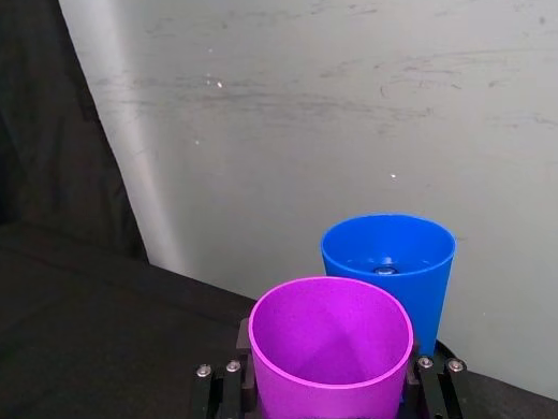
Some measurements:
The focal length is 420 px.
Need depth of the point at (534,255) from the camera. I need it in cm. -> Approx. 56.8 cm.
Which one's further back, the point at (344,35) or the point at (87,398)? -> The point at (344,35).
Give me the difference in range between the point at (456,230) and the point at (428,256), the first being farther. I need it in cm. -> Approx. 40.3 cm.
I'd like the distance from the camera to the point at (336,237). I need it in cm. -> Approx. 22.2 cm.
